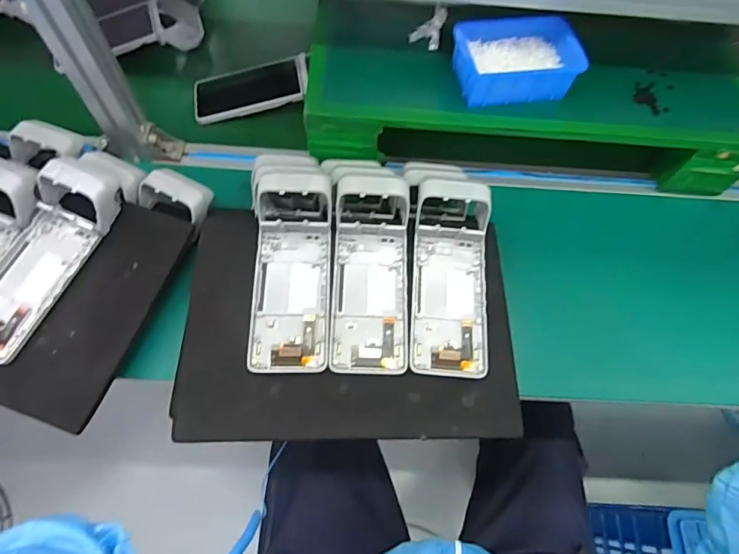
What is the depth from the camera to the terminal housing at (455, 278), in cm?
51.1
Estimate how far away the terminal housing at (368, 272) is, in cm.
50.5
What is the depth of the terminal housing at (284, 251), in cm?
49.8
